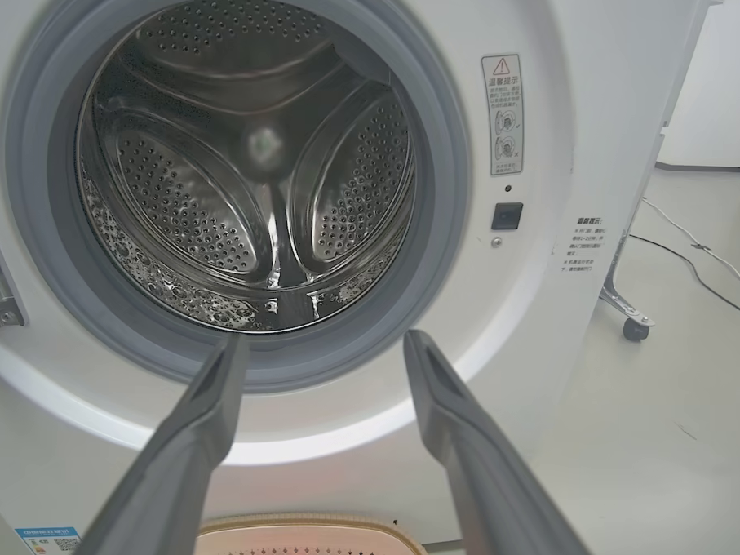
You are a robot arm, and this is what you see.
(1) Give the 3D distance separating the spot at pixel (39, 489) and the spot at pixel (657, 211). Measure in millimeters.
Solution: 2169 mm
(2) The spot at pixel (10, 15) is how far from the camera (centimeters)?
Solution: 17.6 cm
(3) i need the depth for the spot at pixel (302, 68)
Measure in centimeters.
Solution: 46.1 cm
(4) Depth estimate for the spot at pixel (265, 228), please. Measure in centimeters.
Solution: 58.2 cm
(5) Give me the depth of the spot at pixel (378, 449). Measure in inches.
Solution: 14.2 in
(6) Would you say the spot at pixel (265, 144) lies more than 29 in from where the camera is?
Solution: nope
